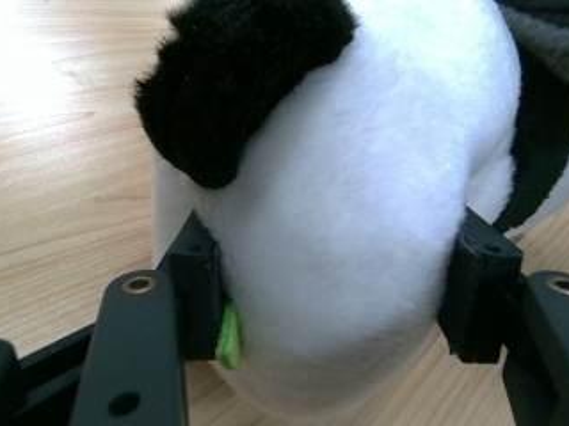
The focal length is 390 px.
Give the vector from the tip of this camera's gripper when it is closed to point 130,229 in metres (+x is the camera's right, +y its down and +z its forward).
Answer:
(-0.079, 0.006, 0.061)

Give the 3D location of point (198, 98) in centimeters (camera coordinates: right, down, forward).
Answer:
(-1.5, -2.1, 6.9)

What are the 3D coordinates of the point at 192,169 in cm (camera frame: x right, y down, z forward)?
(-1.9, -0.9, 7.8)

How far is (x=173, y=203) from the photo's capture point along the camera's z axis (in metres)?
0.102

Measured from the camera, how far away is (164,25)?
0.968 ft

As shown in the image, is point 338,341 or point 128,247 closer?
point 338,341

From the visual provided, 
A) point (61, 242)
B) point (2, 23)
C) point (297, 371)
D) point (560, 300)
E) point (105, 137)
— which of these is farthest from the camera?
point (2, 23)

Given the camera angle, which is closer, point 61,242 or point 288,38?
point 288,38

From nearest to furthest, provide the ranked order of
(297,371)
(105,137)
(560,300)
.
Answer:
1. (560,300)
2. (297,371)
3. (105,137)

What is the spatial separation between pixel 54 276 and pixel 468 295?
0.478ft

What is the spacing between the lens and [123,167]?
0.194 meters

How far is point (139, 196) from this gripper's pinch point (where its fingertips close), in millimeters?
110

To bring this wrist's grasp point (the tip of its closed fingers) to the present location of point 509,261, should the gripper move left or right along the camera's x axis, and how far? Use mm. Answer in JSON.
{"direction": "right", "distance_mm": 32}

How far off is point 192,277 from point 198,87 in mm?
36

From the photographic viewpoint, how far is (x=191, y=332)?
8.0 cm

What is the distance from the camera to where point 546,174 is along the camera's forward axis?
0.117m

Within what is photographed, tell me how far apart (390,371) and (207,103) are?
71 millimetres

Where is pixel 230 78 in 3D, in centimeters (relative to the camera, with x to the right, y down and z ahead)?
(-1.0, -2.4, 6.8)

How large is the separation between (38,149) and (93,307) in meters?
0.089

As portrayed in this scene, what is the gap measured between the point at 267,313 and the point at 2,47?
0.243 metres

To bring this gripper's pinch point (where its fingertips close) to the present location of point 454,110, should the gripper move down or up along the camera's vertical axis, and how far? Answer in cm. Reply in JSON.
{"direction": "up", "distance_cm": 2.5}

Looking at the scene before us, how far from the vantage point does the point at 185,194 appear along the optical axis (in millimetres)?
96

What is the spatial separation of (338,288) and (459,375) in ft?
0.455

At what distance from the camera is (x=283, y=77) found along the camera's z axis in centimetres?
7.1

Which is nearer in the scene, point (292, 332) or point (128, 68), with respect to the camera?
point (292, 332)

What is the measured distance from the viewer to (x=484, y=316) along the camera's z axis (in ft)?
0.245

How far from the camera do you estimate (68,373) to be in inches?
2.60
